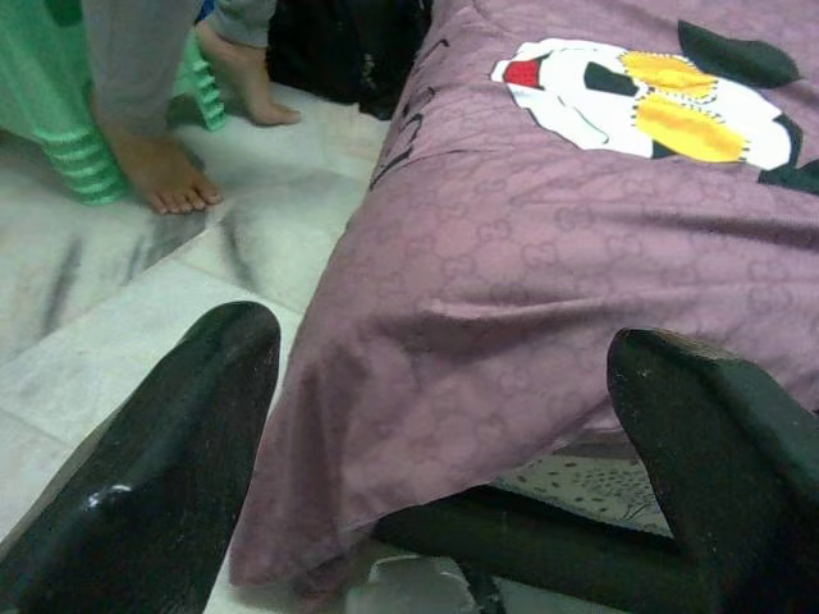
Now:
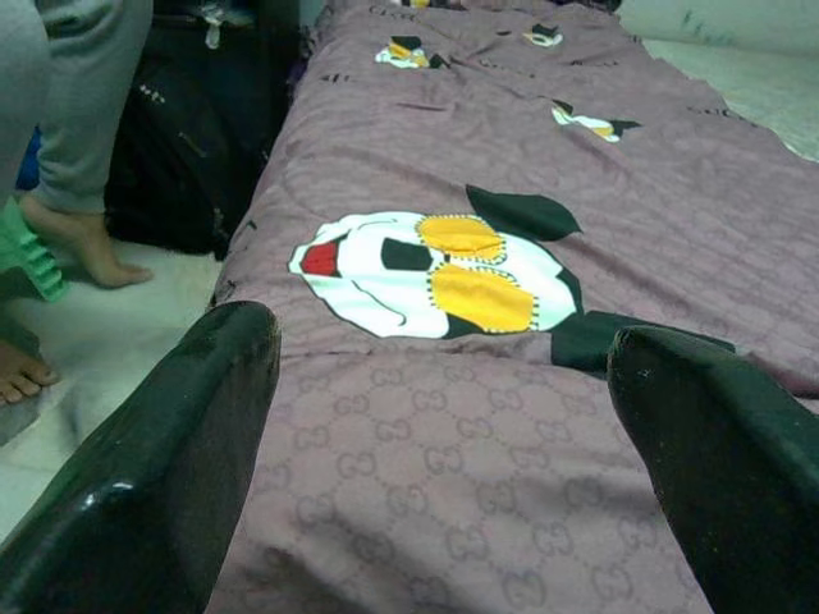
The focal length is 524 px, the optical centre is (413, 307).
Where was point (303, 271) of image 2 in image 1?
[507, 82]
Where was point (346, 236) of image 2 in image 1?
[548, 56]
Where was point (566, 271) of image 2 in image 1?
[785, 117]
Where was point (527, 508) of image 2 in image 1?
[747, 294]
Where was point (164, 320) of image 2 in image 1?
[312, 161]
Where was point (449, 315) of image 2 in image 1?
[655, 141]
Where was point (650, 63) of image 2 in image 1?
out of view
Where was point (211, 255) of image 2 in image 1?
[356, 106]
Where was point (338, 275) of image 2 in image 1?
[542, 89]
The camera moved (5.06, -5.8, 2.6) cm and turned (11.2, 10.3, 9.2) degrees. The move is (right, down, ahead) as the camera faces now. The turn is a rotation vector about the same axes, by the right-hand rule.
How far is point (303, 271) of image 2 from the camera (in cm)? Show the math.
Match in image 1: (507, 82)
Lens distortion: small
With the camera's turn undone = (507, 82) rotated by (-11.2, -10.3, -9.2) degrees = (383, 193)
Parallax in x = 383 - 303 = 80 px
Pixels from centre = 383 - 413 = -30 px
Depth = (focal length * move right - pixels from centre * move ahead) / parallax = (524 * 5.06 - (-30) * 2.6) / 80 = (2651.44 - (-78)) / 80 = 2729.44 / 80 = 34.1 cm
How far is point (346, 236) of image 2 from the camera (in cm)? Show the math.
Match in image 1: (548, 56)
Lens distortion: small
With the camera's turn undone = (548, 56) rotated by (-11.2, -10.3, -9.2) degrees = (415, 167)
Parallax in x = 415 - 346 = 69 px
Pixels from centre = 415 - 413 = 2 px
Depth = (focal length * move right - pixels from centre * move ahead) / parallax = (524 * 5.06 - 2 * 2.6) / 69 = (2651.44 - 5.2) / 69 = 2646.24 / 69 = 38.4 cm
